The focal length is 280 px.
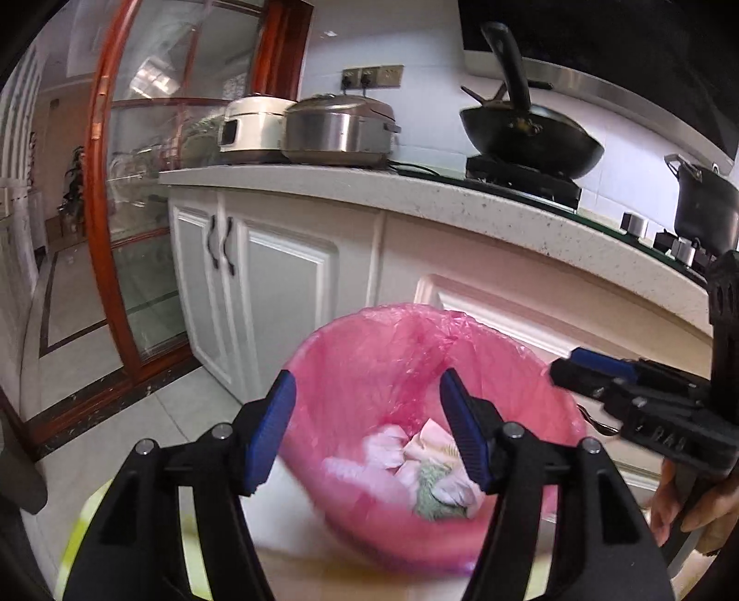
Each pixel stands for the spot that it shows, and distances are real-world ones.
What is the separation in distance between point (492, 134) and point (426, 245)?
10.75 inches

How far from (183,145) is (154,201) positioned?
0.240m

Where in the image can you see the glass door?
(148, 222)

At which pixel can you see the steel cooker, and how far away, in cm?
(340, 127), 58.3 cm

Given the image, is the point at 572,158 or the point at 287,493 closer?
the point at 287,493

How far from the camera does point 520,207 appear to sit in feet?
0.748

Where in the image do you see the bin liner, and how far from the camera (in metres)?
(416, 370), 0.323 metres

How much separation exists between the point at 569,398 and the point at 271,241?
1.591 feet

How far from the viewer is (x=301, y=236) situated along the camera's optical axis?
1.419 feet

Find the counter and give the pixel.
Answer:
(462, 199)

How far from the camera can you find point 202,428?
0.788 metres

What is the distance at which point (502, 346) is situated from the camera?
265mm

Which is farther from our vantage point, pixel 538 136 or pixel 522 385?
pixel 538 136

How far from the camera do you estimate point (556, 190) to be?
1.221ft

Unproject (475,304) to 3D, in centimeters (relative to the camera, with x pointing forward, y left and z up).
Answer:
(32.2, -12.6, 0.0)

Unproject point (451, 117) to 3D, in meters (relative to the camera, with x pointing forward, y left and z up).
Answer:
(0.720, -0.258, 0.581)

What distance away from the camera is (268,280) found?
20.27 inches

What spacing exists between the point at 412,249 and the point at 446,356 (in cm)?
13.1

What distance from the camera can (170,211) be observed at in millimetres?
694

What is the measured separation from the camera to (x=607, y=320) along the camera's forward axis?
228 millimetres

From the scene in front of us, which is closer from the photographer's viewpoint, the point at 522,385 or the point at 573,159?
the point at 522,385
